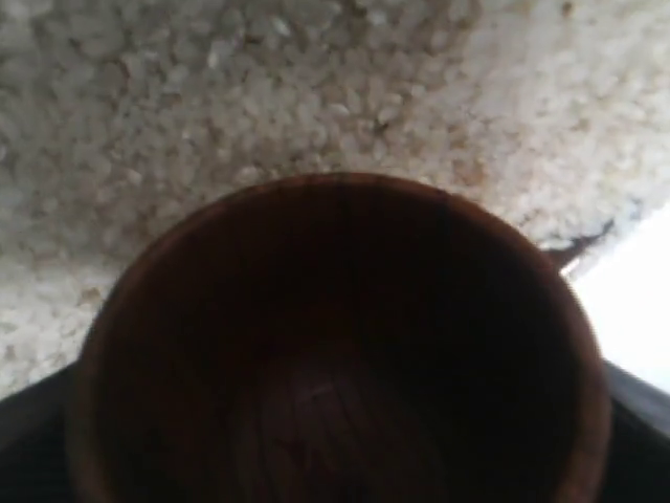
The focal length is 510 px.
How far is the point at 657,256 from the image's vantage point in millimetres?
219
